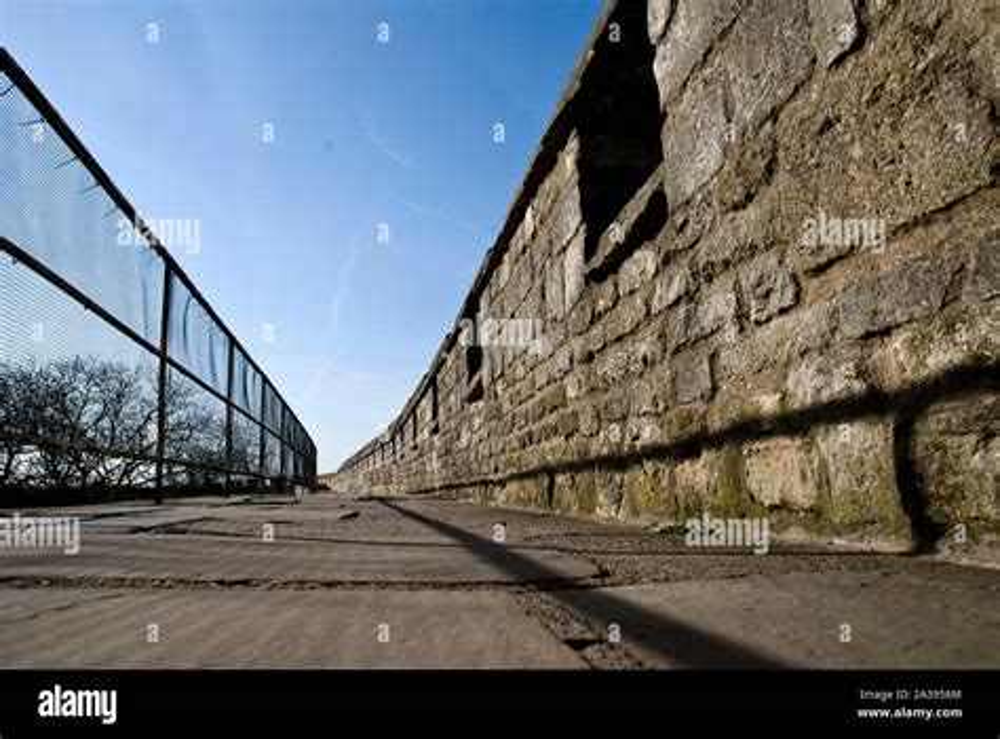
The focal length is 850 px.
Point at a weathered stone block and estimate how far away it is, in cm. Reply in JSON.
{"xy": [695, 138], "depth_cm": 194.9}
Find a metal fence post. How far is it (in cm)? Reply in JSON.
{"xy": [163, 379], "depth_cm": 370.5}
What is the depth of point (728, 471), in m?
1.75
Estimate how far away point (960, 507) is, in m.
1.34
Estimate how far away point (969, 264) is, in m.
1.33
